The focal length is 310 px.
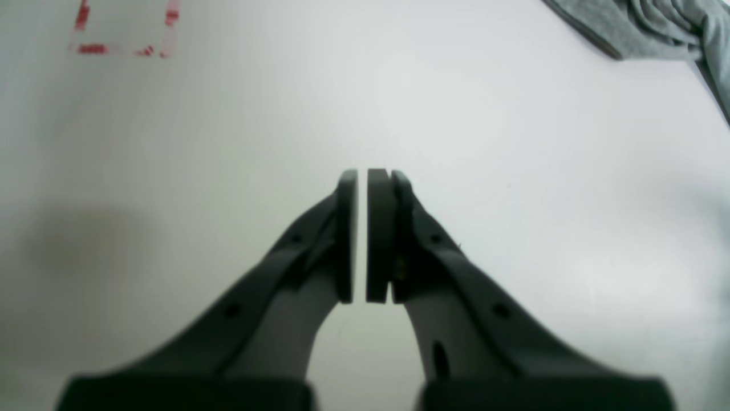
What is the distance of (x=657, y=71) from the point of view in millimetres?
278

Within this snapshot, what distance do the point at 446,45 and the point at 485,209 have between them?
149 millimetres

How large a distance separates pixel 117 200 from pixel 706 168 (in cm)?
48.0

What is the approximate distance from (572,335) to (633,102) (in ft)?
0.69

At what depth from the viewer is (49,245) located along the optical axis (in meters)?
0.22

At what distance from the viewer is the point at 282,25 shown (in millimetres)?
268

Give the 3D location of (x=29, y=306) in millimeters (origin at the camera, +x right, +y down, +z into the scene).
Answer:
(-235, 67, 207)

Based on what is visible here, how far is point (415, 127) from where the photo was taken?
25.2cm

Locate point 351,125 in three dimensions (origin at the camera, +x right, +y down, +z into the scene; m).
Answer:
(-0.016, -0.067, 0.250)

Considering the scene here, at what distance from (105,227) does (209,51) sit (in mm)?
161

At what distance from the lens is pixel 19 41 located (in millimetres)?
254

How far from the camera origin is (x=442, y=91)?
0.26 metres

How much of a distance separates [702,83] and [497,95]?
200mm

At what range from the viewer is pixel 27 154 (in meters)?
0.23

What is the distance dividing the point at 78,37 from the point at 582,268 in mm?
451

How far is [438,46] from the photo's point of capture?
0.885 feet

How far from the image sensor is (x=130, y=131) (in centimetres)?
24.0

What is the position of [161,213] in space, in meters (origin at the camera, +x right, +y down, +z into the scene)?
(-0.154, 0.003, 0.226)
